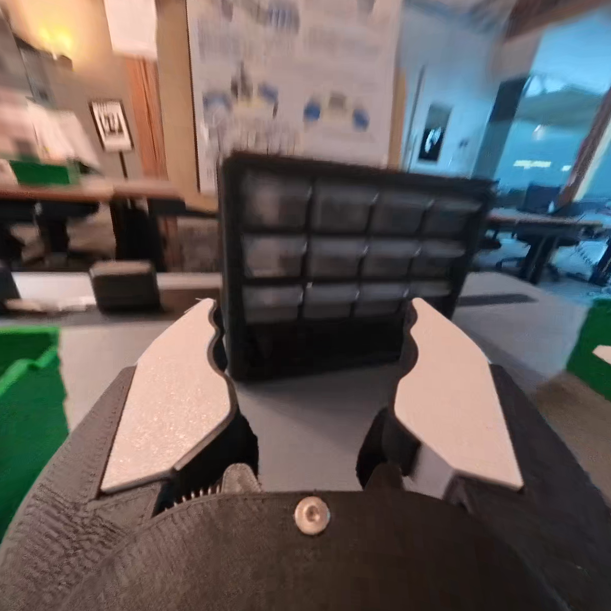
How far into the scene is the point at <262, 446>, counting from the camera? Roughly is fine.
23 cm
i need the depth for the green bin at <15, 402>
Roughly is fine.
14 cm
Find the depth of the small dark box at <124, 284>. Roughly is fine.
40 cm
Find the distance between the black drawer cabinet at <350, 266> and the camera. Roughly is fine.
28 cm
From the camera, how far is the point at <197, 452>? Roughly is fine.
6 cm
